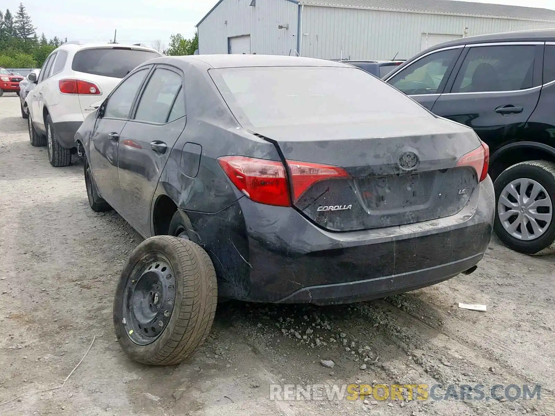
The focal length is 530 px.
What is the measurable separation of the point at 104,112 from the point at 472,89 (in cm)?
337

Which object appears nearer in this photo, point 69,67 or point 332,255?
point 332,255

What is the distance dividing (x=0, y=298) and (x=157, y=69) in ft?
6.39

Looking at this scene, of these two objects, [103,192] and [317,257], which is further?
[103,192]

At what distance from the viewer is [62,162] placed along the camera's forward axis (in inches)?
317

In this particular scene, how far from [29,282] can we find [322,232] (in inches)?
97.9

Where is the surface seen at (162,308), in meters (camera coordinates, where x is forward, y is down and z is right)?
(2.70, 0.51, -0.59)

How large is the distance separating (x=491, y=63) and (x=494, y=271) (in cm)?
195

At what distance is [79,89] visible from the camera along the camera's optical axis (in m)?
7.45

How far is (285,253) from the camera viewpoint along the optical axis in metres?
2.50

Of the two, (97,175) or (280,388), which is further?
(97,175)

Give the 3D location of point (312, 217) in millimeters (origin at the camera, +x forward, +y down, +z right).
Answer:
(2533, 46, 166)

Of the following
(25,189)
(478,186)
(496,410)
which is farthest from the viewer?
(25,189)

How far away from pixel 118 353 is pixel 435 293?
85.0 inches

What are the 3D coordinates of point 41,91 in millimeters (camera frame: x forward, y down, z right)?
(8359, -1863, -3756)

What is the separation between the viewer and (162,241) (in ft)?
9.30

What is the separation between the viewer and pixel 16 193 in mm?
6477

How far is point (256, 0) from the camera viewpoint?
27547 millimetres

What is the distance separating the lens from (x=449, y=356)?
2.88 metres

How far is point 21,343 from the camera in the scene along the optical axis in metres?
3.04

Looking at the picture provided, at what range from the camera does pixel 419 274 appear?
8.99 feet

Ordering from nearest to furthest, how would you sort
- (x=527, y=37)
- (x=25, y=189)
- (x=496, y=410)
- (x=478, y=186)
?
1. (x=496, y=410)
2. (x=478, y=186)
3. (x=527, y=37)
4. (x=25, y=189)

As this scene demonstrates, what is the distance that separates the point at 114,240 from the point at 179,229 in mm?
1927
